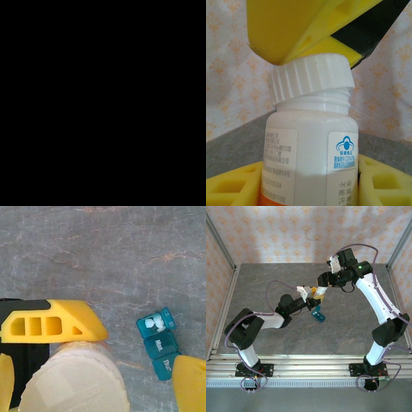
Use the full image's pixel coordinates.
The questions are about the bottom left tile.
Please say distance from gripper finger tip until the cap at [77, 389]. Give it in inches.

The cap at [77, 389] is located 0.4 inches from the end effector's fingertips.

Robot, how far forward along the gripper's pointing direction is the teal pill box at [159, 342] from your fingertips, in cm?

Ignoring sideways offset, the teal pill box at [159, 342] is ahead of the fingertips along the approach axis by 18.2 centimeters.

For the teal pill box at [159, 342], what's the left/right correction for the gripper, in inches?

The lateral shift required before the jaws line up with the teal pill box at [159, 342] is 3.5 inches to the right.

